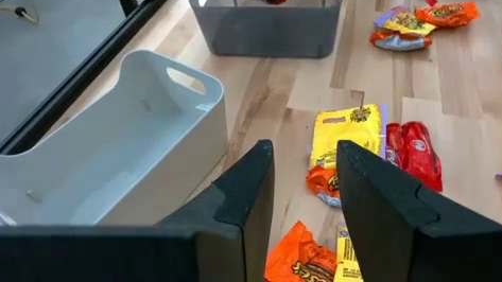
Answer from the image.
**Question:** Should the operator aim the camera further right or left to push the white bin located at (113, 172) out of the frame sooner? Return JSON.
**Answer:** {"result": "right"}

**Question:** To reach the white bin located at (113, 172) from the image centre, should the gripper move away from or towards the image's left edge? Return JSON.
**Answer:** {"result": "towards"}

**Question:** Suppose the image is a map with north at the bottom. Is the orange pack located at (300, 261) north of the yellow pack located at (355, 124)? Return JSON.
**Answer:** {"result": "yes"}

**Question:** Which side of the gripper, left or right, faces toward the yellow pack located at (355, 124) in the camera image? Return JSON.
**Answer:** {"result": "right"}

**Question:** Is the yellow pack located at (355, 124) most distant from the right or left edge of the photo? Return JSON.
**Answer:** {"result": "left"}

